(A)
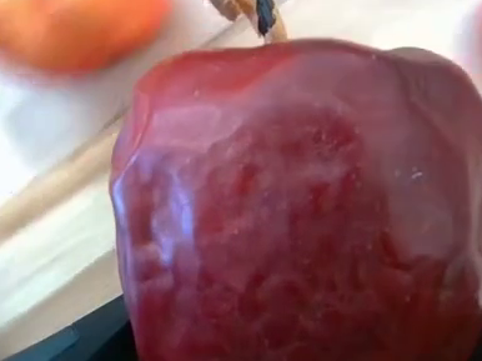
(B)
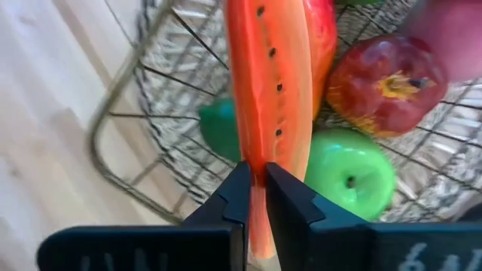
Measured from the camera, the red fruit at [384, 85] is 6.4 inches away.
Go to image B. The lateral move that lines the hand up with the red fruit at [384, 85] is 3.4 inches right.
